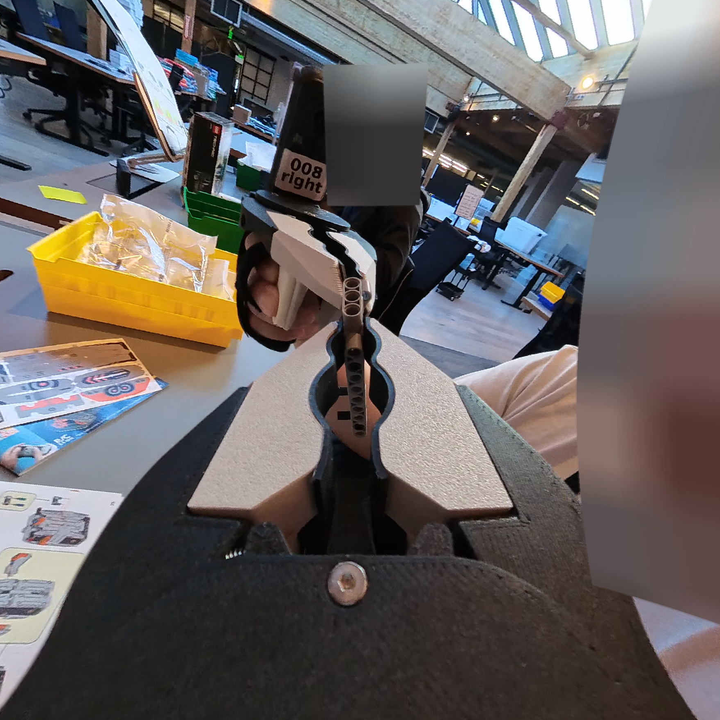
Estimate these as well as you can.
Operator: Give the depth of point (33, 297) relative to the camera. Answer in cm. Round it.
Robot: 51 cm
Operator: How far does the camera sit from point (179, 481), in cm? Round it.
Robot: 7 cm
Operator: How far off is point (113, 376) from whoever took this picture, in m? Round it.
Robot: 0.45 m
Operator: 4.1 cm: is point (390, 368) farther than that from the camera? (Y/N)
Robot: Y
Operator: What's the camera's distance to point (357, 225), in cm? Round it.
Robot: 116 cm
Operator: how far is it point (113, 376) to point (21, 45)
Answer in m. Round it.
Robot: 5.00 m
